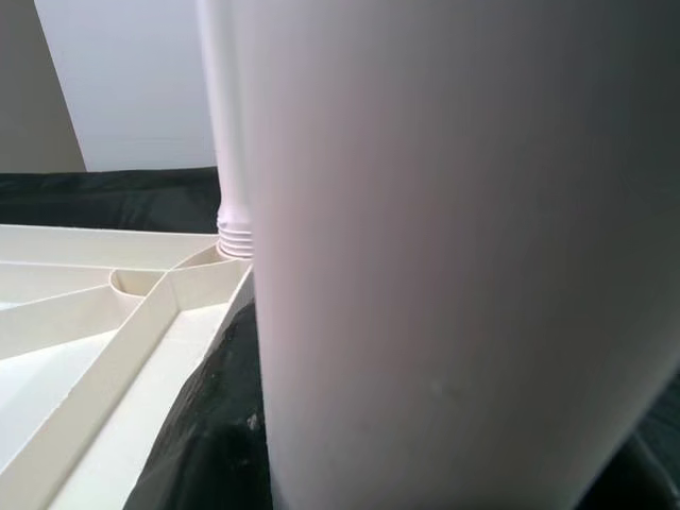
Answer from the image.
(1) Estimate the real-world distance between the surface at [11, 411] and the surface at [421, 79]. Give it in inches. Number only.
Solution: 9.1
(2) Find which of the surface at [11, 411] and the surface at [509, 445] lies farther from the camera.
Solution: surface at [11, 411]
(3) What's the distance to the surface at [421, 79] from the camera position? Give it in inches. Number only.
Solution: 1.8
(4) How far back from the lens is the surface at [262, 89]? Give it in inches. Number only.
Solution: 2.1
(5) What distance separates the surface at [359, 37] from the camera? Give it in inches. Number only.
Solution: 1.9
